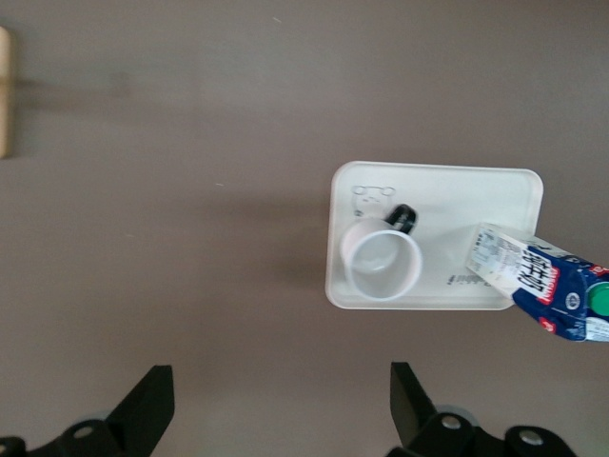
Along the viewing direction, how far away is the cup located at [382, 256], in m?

Around 0.545 metres

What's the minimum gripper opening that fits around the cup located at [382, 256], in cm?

Around 9.9 centimetres

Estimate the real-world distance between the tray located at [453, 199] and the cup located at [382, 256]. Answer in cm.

Around 13.1 centimetres

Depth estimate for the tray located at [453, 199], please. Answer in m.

Around 0.528 metres

